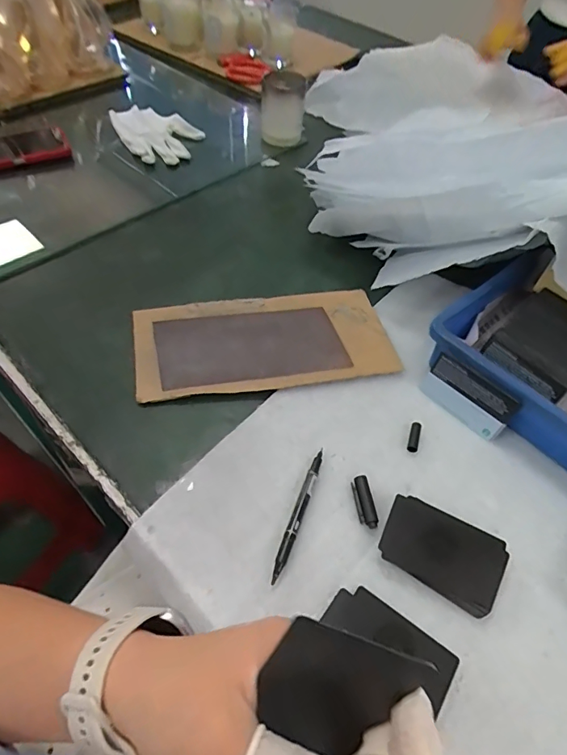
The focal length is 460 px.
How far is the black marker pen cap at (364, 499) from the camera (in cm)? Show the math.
Edges: (357, 476), (371, 529)
Real size parallel to the image plane ~ 4.8 cm
Size in pixels = sqrt((371 - 357)**2 + (529 - 476)**2) = 55 px
Depth = focal length * real size / size in pixels = 460 * 4.8 / 55 = 40.1 cm
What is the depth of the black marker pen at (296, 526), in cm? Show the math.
Edges: (321, 450), (271, 585)
Real size parallel to the image plane ~ 12.3 cm
Size in pixels = sqrt((321 - 271)**2 + (585 - 450)**2) = 144 px
Depth = focal length * real size / size in pixels = 460 * 12.3 / 144 = 39.3 cm
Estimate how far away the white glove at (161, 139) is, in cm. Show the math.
Edges: (109, 115), (205, 138)
Real size parallel to the image plane ~ 16.7 cm
Size in pixels = sqrt((205 - 109)**2 + (138 - 115)**2) = 99 px
Depth = focal length * real size / size in pixels = 460 * 16.7 / 99 = 77.6 cm
